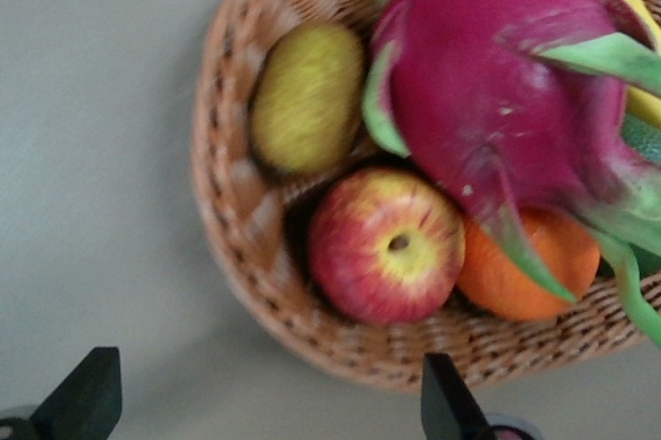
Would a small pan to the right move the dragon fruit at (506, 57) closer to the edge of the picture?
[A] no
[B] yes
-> A
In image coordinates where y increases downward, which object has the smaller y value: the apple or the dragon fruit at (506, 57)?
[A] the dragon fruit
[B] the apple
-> A
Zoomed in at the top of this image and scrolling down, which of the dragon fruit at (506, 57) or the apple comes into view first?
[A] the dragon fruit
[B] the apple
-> A
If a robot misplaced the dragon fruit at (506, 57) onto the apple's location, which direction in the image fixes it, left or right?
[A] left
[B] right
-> B
